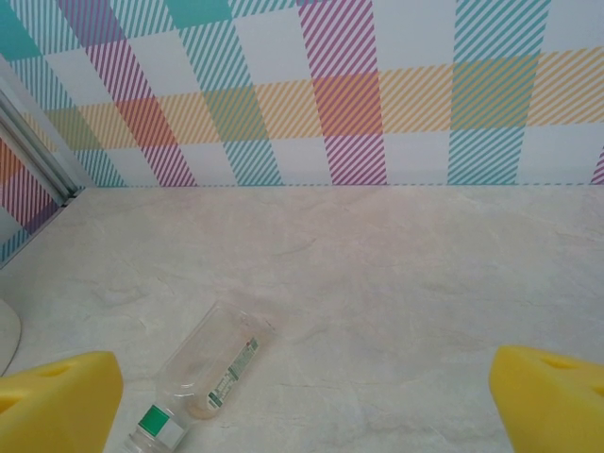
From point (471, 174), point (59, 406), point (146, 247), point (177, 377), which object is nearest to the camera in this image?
point (59, 406)

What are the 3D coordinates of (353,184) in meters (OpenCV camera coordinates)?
(0.089, -0.069, 0.594)

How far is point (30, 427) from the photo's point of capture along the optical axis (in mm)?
65

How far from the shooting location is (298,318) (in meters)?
0.420

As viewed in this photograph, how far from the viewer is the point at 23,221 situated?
745 millimetres

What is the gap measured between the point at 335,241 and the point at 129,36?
41.3 cm

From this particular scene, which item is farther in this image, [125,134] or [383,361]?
[125,134]

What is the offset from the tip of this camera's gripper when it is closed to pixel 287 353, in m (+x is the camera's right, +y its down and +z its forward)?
(-0.012, 0.098, 0.298)

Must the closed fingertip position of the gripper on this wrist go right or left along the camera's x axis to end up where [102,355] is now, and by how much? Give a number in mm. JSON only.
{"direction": "left", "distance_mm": 48}

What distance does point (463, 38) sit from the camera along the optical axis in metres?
0.411

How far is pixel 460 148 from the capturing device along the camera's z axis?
0.501m

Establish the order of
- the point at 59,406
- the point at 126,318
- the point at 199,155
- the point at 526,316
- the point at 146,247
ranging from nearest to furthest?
the point at 59,406 → the point at 526,316 → the point at 126,318 → the point at 146,247 → the point at 199,155

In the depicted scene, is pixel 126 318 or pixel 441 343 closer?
pixel 441 343

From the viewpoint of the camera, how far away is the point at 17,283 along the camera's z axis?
0.586 m

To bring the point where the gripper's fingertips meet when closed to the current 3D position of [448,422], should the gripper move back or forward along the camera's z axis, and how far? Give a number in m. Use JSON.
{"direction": "forward", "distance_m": 0.218}

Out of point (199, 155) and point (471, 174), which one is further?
point (199, 155)

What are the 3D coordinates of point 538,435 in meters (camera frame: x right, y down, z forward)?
(0.050, 0.043, 0.076)

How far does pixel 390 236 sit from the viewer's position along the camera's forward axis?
48.1cm

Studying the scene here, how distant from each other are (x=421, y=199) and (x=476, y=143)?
0.101 m

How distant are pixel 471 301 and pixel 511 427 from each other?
331 millimetres

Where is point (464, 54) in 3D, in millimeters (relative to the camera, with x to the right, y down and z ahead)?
(192, -199, 422)

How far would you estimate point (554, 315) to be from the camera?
0.356 metres

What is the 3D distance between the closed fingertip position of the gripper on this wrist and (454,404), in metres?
0.289

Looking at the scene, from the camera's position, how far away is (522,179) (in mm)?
506

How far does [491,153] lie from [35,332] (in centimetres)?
66.0

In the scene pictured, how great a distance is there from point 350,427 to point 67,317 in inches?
16.06

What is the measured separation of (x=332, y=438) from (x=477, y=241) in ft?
0.909
